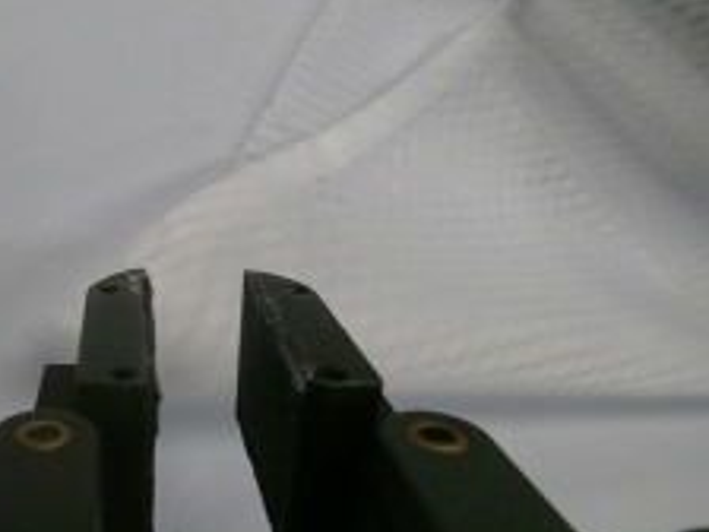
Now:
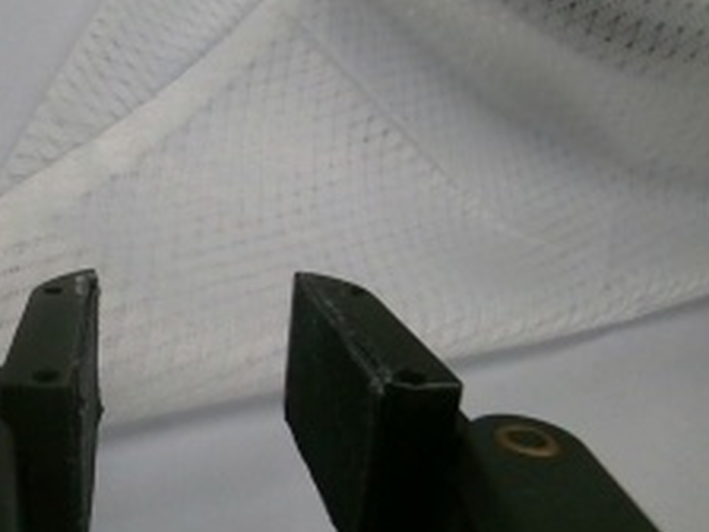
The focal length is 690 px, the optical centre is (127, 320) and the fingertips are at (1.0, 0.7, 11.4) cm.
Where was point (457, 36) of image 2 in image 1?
[627, 96]
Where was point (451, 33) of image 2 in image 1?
[621, 92]
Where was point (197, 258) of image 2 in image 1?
[385, 268]
